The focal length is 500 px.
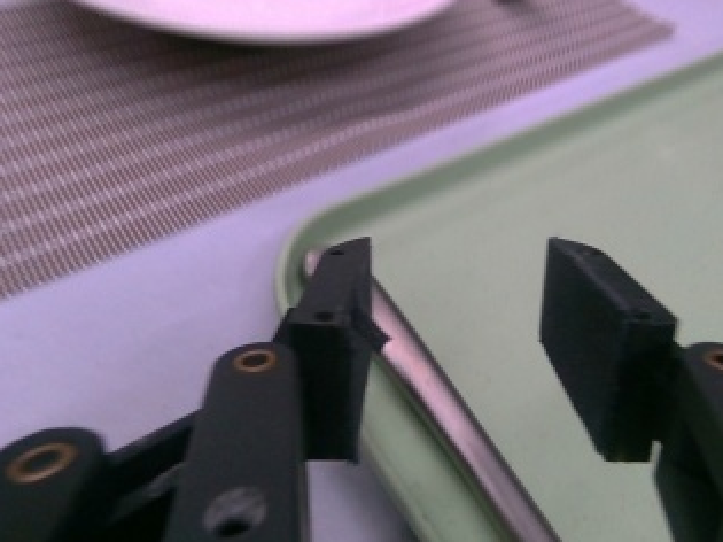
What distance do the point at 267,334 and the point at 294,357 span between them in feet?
0.25

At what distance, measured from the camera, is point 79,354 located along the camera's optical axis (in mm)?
140

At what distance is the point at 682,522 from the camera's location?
0.209 feet

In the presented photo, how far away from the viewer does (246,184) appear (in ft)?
0.60

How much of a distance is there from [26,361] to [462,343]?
0.389 feet

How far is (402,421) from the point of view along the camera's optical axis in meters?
0.13

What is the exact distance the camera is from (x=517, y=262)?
6.68 inches

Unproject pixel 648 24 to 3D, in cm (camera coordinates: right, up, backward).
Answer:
(18.1, 15.6, -29.6)

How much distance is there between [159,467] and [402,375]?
7.8cm

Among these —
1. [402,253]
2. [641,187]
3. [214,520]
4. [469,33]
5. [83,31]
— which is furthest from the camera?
[469,33]

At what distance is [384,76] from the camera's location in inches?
9.05

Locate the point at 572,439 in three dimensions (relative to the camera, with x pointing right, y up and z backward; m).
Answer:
(0.059, -0.047, -0.134)

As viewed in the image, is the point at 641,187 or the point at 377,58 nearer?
the point at 641,187

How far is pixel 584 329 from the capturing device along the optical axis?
85mm

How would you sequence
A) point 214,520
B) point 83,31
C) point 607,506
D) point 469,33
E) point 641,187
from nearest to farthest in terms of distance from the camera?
point 214,520, point 607,506, point 641,187, point 83,31, point 469,33

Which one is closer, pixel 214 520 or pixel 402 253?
pixel 214 520

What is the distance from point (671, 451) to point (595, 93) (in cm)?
22.5

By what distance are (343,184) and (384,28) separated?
0.06 metres

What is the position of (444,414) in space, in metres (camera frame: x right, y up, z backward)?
(0.022, -0.038, -0.129)

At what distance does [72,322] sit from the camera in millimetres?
145

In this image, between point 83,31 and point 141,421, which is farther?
point 83,31

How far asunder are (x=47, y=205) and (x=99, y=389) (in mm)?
69

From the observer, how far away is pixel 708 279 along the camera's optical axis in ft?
0.57
